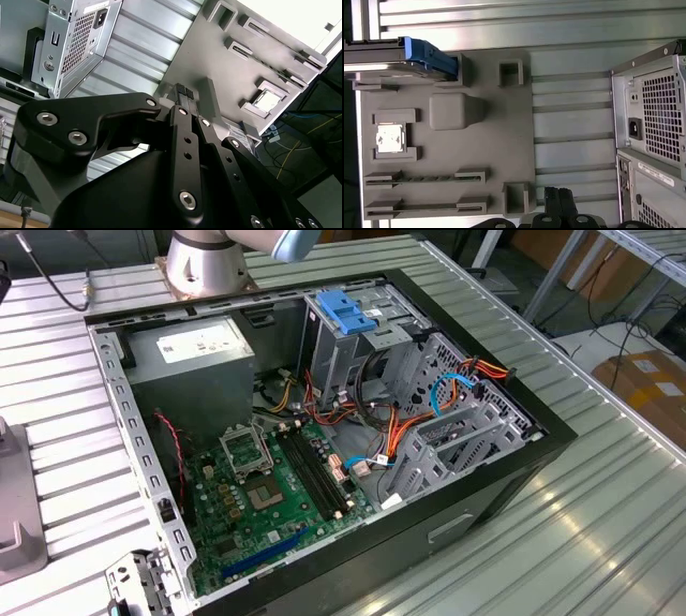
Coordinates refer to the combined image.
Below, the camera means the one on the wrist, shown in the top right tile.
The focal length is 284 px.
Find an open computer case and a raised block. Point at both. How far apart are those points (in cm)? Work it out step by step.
Open computer case: at (662, 126), depth ≈ 26.4 cm
Raised block: at (455, 111), depth ≈ 22.1 cm
Gap across the image ≈ 18.3 cm
Depth gap = 26.4 - 22.1 = 4.3 cm
Total distance = √(gap across the image² + depth gap²) = √(18.3² + 4.3²) = 18.8 cm
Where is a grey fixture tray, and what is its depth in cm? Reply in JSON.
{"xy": [490, 133], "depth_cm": 36.0}
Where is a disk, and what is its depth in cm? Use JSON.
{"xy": [383, 58], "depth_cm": 21.3}
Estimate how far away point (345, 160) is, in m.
1.18
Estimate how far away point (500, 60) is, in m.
0.32
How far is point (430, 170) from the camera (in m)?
0.36
